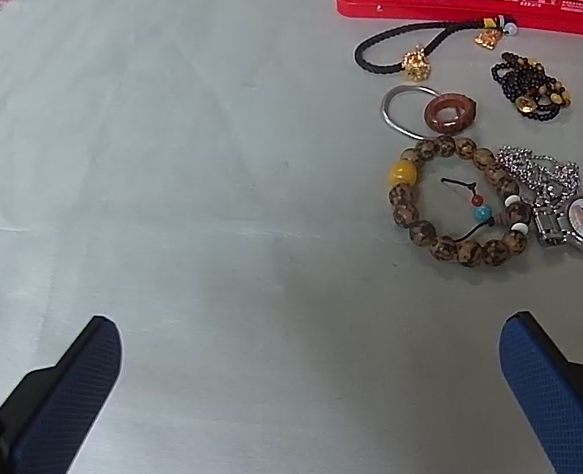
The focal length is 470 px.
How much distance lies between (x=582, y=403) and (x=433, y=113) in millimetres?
206

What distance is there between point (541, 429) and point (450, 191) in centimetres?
15.3

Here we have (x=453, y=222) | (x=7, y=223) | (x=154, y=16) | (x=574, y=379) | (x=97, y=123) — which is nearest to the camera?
(x=574, y=379)

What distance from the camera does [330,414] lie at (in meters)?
0.163

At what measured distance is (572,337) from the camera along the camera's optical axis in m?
0.168

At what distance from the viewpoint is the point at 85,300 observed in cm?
19.9

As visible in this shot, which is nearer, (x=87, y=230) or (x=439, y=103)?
(x=87, y=230)

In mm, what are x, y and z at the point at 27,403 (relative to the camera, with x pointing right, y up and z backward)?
(-48, -32, -73)

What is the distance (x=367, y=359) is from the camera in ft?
0.571

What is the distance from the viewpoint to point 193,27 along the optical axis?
333mm

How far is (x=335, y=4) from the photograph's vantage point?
336 millimetres

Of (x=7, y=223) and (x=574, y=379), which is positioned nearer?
(x=574, y=379)

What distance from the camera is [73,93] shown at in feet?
0.974

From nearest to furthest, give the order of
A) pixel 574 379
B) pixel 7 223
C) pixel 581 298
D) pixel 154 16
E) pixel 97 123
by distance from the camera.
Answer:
1. pixel 574 379
2. pixel 581 298
3. pixel 7 223
4. pixel 97 123
5. pixel 154 16

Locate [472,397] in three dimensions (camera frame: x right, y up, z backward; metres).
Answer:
(0.066, -0.062, -0.160)

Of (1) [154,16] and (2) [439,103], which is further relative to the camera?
(1) [154,16]

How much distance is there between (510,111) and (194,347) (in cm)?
21.7

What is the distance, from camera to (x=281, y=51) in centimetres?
30.1

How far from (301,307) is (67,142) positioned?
184 millimetres

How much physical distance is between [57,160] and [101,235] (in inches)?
2.92

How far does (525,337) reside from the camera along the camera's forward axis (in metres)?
0.094

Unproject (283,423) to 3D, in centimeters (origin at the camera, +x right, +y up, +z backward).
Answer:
(-0.3, -6.8, -16.2)
